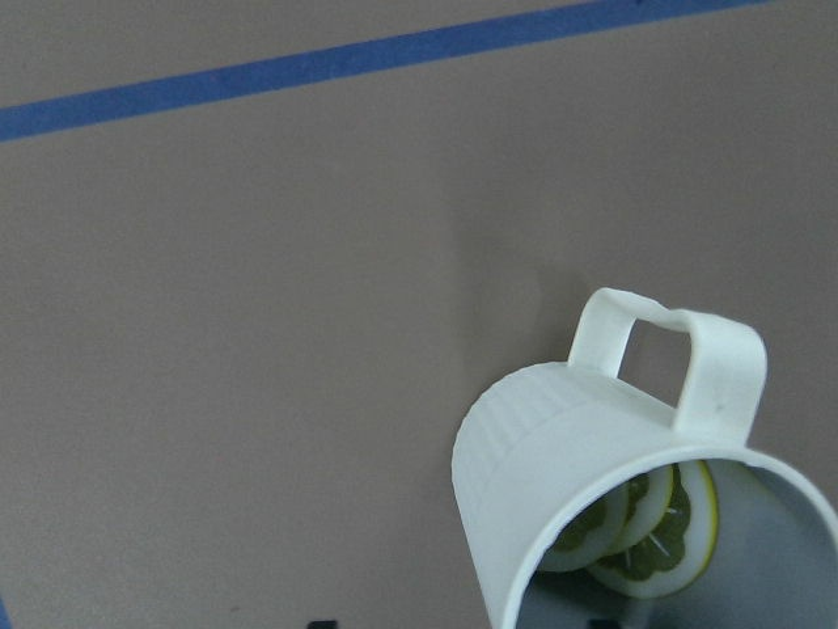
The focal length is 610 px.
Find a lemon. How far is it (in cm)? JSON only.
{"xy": [671, 557], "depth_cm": 19.1}
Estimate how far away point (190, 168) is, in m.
0.201
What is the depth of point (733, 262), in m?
0.224
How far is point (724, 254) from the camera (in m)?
0.223
